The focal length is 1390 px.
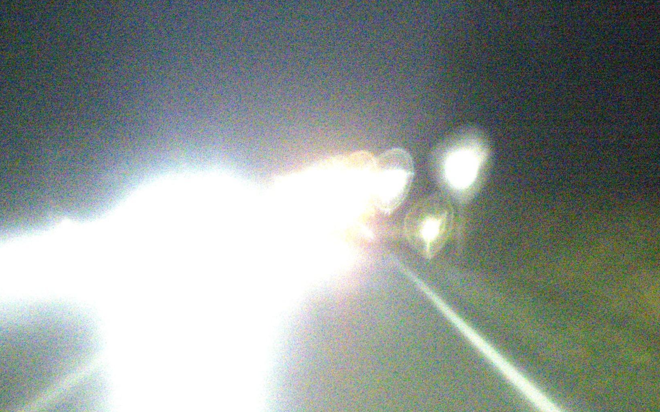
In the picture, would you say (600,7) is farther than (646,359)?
Yes

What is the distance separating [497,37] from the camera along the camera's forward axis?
3572 centimetres

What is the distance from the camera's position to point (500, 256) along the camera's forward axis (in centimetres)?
3597

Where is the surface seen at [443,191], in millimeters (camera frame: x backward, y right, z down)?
(-36106, 2946, -375)

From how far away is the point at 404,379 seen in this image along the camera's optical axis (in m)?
11.6

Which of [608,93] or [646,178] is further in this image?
[608,93]

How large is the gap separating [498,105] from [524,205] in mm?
2640

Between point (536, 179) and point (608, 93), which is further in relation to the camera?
point (608, 93)

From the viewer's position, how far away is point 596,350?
14257 mm

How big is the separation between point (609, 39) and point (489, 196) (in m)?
8.40

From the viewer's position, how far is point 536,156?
35816mm

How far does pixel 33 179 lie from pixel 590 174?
74.2 feet

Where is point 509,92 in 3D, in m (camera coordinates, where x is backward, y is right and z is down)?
(-35.83, 4.63, -2.91)

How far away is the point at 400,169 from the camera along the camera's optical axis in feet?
119

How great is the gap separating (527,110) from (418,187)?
3429 millimetres

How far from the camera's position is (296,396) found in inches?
418

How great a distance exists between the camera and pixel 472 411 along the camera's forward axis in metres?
9.98

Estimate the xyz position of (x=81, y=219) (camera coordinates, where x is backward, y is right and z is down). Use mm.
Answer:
(-36293, -6477, 361)

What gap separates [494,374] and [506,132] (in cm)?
2449

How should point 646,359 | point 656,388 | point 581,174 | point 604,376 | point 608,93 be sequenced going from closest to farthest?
point 656,388
point 604,376
point 646,359
point 581,174
point 608,93

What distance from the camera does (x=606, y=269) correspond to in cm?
2844

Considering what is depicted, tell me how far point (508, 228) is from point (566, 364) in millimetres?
23145

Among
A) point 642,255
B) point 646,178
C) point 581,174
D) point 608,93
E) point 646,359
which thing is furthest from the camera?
point 608,93
